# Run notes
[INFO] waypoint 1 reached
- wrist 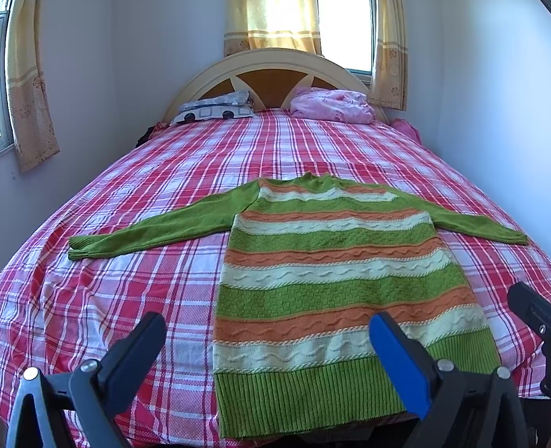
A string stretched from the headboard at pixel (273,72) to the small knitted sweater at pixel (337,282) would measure 186cm.
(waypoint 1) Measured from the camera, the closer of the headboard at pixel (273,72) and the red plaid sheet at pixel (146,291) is the red plaid sheet.
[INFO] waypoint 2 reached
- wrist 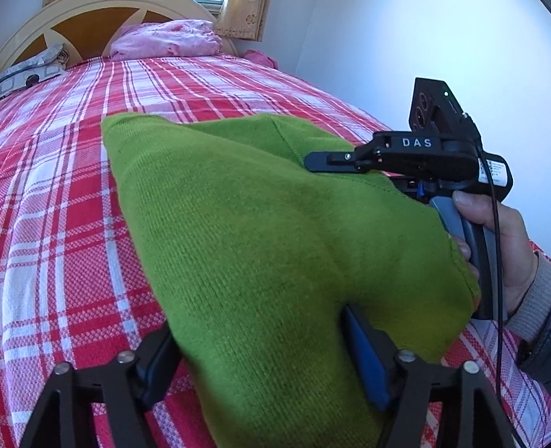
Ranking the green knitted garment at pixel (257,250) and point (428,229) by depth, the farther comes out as point (428,229).
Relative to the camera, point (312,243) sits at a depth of 11cm.
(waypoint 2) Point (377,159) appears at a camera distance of 16cm.
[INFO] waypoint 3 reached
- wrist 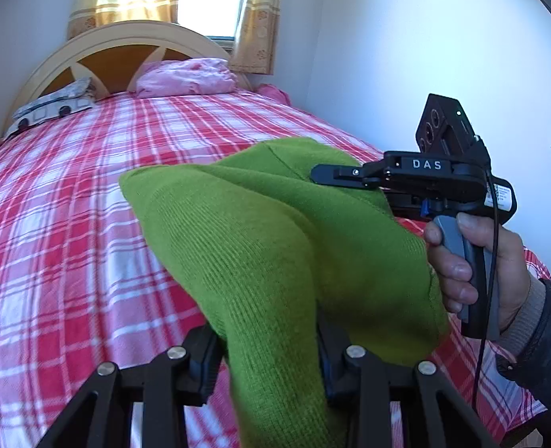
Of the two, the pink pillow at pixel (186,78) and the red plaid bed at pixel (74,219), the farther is the pink pillow.
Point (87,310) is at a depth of 17cm.
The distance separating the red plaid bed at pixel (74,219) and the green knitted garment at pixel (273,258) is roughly 33cm.
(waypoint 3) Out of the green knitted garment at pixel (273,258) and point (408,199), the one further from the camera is point (408,199).
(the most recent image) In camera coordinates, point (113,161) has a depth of 41cm.
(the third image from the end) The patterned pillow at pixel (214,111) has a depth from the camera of 155cm.
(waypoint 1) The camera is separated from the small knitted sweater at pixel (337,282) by 33cm.
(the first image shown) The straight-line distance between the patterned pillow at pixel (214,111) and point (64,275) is 150cm.
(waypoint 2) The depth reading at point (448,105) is 15cm.
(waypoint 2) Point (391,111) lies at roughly 129cm from the camera.
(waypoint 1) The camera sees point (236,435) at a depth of 17cm.
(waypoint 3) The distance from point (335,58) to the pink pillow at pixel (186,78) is 128cm.
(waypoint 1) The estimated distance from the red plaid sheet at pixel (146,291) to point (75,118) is 177cm.
